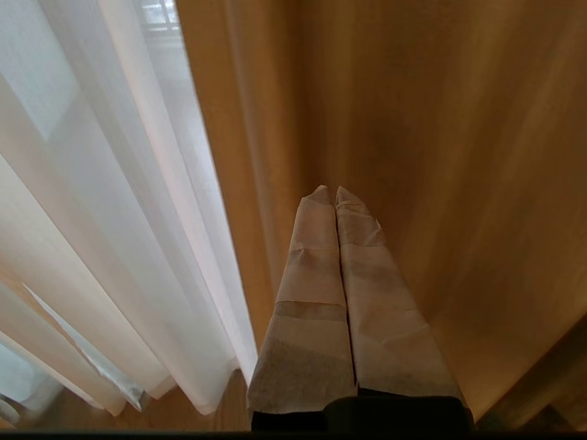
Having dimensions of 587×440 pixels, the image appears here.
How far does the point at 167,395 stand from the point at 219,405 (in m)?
0.152

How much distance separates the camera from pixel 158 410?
1.082 m

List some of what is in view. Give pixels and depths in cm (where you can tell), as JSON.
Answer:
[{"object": "wooden floor", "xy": [177, 415], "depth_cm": 107.1}, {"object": "sheer", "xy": [90, 214]}, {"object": "thick curtain", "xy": [457, 183]}]

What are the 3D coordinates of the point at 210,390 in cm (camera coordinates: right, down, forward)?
(-22.1, 45.9, 106.1)

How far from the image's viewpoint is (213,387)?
1.063 m

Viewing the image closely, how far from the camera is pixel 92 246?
650 millimetres

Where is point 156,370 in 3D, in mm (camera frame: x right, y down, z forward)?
(-351, 388, 1020)

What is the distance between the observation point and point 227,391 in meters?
1.108

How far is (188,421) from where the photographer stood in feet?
3.491

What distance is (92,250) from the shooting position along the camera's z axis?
655 mm

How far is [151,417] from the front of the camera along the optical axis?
1072 mm

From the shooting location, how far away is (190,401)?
3.583 ft
